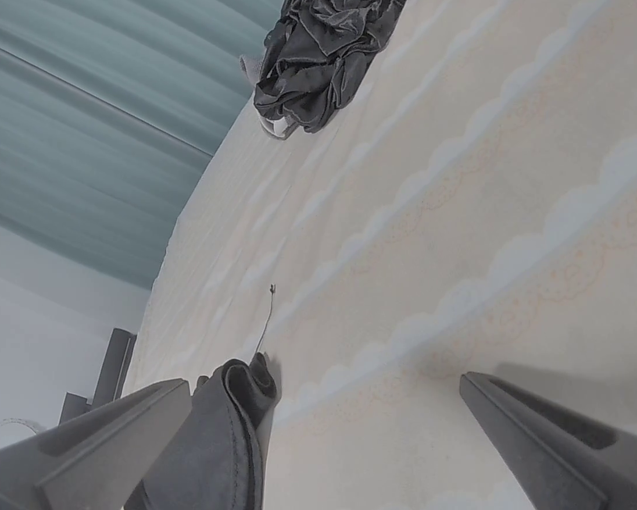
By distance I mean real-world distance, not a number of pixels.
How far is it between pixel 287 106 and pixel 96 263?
9.214ft

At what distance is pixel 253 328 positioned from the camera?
0.899ft

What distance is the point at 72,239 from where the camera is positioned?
2089 mm

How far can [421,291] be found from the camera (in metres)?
0.140

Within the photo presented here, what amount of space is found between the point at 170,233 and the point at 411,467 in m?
2.368

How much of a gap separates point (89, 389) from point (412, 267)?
9.347ft

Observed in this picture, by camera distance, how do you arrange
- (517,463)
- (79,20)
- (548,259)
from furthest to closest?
(79,20) > (548,259) > (517,463)

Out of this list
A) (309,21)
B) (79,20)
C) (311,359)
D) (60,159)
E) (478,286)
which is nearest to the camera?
(478,286)

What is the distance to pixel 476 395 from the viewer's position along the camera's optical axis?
0.083 meters

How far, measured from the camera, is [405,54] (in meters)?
0.229

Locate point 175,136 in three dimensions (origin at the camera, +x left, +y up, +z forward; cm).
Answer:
(84.7, 68.4, 159.0)

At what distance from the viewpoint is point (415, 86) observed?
199mm

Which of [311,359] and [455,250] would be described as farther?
[311,359]

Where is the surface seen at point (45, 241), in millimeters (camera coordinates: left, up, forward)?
(2381, 79, 2066)

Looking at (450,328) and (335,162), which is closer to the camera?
(450,328)

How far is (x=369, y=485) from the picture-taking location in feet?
0.391

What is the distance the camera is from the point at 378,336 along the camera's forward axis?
6.01 inches

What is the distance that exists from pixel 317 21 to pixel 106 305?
2871mm

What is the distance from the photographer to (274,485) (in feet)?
0.550

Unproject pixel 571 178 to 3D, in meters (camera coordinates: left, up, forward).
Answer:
(-0.098, 0.028, 0.093)

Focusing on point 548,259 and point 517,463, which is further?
point 548,259

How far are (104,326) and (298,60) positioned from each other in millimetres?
2826

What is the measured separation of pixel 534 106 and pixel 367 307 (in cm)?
13.5
